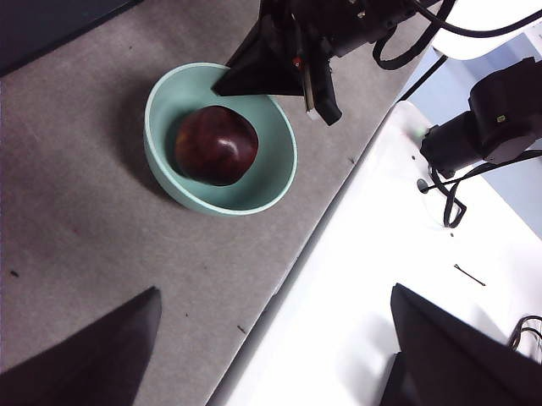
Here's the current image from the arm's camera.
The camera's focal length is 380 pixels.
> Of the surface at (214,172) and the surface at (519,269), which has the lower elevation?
It's the surface at (519,269).
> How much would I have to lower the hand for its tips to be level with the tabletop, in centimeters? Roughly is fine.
I'd estimate 18 cm.
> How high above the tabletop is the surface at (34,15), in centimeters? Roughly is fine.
Its height is 0 cm.
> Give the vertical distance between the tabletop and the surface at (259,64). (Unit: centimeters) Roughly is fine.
It's 8 cm up.
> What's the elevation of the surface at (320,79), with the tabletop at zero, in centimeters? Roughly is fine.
Its height is 11 cm.
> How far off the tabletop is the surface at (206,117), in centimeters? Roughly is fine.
It's 6 cm up.
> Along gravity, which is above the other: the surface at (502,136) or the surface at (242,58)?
It's the surface at (502,136).
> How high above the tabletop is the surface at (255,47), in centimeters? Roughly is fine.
It's 8 cm up.
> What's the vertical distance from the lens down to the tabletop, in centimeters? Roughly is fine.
It's 29 cm up.
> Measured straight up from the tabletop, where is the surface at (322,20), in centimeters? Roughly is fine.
It's 13 cm up.
